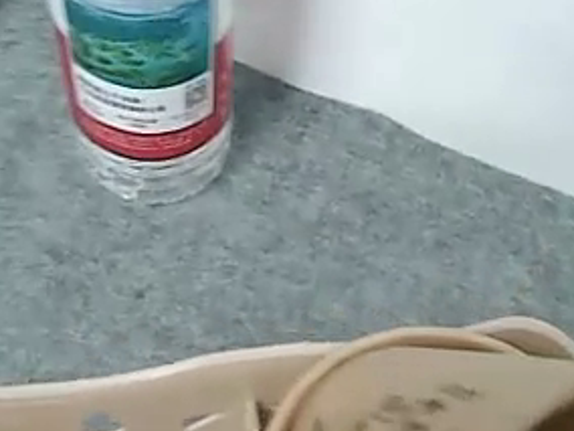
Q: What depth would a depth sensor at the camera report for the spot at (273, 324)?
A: 0.35 m.
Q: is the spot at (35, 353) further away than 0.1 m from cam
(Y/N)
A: Y.
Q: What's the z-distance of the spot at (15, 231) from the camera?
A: 0.36 m.
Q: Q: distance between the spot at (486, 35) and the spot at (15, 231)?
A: 0.19 m.
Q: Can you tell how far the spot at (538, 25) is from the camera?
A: 0.33 m.
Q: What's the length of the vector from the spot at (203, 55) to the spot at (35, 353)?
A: 0.12 m.
